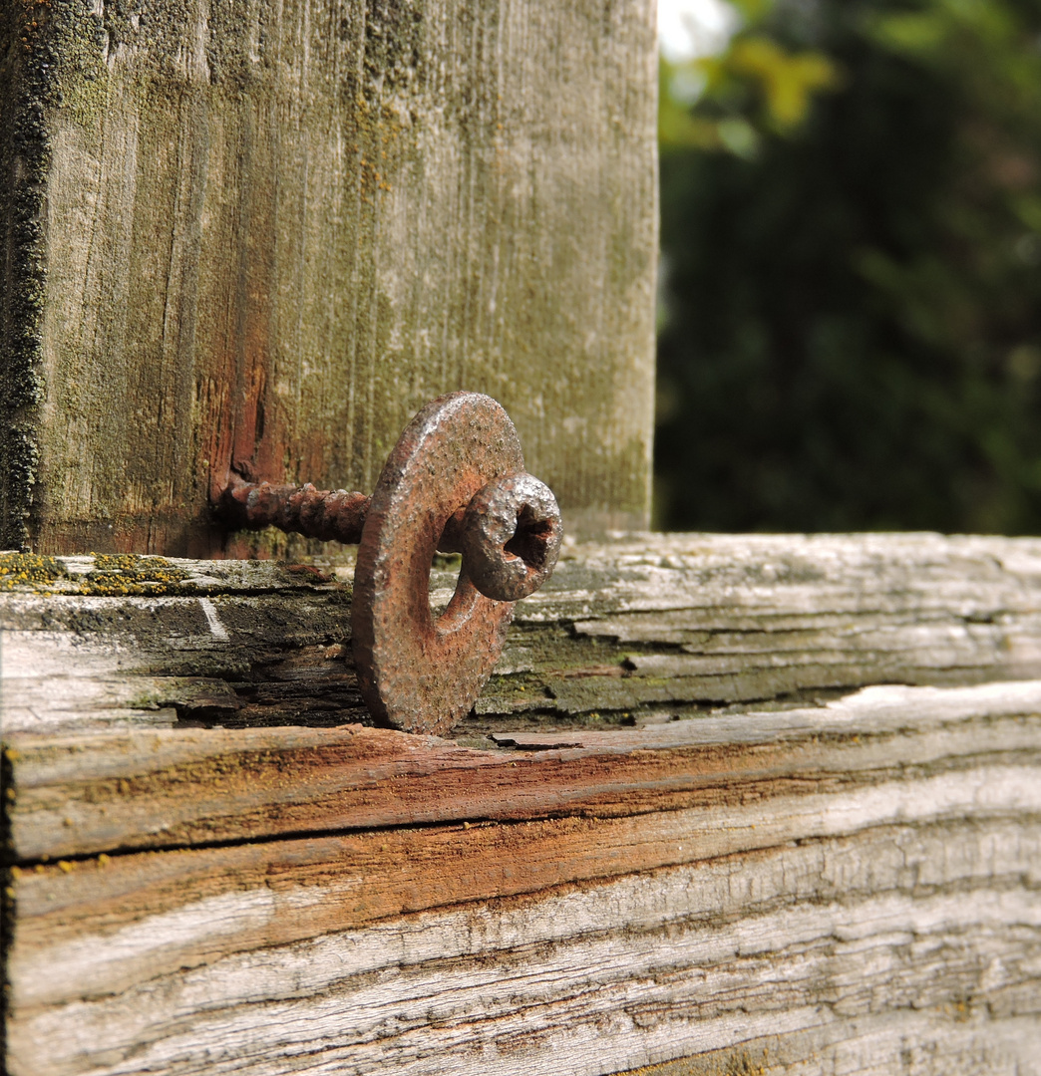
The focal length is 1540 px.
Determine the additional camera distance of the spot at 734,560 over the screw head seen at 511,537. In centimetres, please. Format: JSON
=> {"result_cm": 3.6}
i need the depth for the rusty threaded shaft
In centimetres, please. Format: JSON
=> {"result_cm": 11.6}
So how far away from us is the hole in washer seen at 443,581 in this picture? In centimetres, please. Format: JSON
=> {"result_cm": 12.4}
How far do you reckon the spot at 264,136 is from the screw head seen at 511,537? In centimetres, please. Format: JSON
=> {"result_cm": 3.9}
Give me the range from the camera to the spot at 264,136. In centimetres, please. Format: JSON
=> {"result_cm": 12.2}
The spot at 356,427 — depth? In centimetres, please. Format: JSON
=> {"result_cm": 12.9}
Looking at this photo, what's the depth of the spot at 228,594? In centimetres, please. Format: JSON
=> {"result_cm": 11.3}
